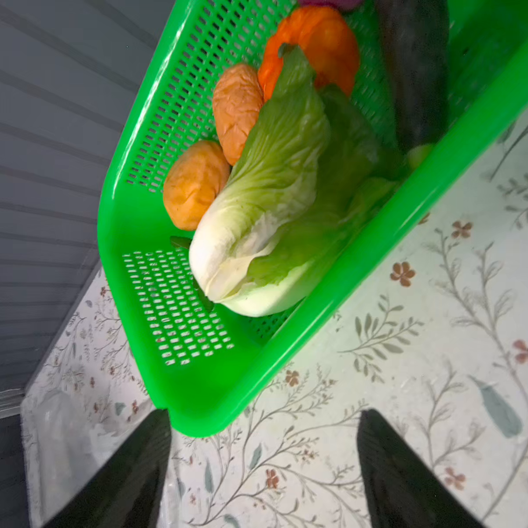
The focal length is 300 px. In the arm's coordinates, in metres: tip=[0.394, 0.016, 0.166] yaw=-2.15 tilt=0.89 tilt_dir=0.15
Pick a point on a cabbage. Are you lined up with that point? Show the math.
Cabbage: pixel (305, 189)
Going straight down, the gripper lands at: (397, 359)
Gap right in the image ≈ -0.014 m
Gap up in the image ≈ 0.092 m
Image right, in the arm's axes = (cos(yaw), sin(yaw)) = (cos(-2.15), sin(-2.15)) = (-0.547, -0.837)
Image up, in the arm's axes = (-sin(yaw), cos(yaw)) = (0.837, -0.547)
Move = gap right · image right + gap up · image up = -0.014 · (-0.547, -0.837) + 0.092 · (0.837, -0.547) = (0.085, -0.039) m
Target = tip + move = (0.394, 0.016) + (0.085, -0.039) = (0.479, -0.023) m
Distance to move = √(0.085² + (-0.039)²) = 0.094 m
Lined up (within 0.02 m)? 0.094 ≥ 0.02, so no
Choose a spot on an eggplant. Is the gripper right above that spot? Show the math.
Eggplant: pixel (413, 23)
Going straight down, the gripper lands at: (397, 359)
Gap right in the image ≈ 0.038 m
Gap up in the image ≈ 0.189 m
Image right, in the arm's axes = (cos(yaw), sin(yaw)) = (cos(-2.15), sin(-2.15)) = (-0.547, -0.837)
Image up, in the arm's axes = (-sin(yaw), cos(yaw)) = (0.837, -0.547)
Move = gap right · image right + gap up · image up = 0.038 · (-0.547, -0.837) + 0.189 · (0.837, -0.547) = (0.137, -0.135) m
Target = tip + move = (0.394, 0.016) + (0.137, -0.135) = (0.531, -0.119) m
Distance to move = √(0.137² + (-0.135)²) = 0.192 m
Lined up (within 0.02 m)? 0.192 ≥ 0.02, so no
